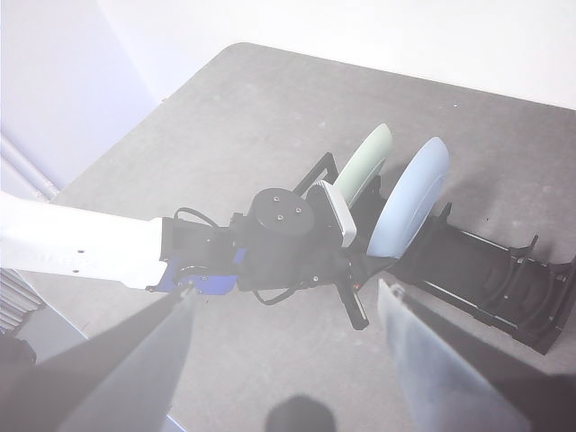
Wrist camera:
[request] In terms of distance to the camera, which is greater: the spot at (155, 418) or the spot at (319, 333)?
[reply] The spot at (319, 333).
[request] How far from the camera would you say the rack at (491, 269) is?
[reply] 57.6 cm.
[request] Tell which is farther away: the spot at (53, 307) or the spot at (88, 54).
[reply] The spot at (88, 54).
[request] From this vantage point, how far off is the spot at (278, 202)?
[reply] 39.3 cm.
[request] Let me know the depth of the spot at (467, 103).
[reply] 79.6 cm.
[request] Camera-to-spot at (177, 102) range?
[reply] 101.6 cm.
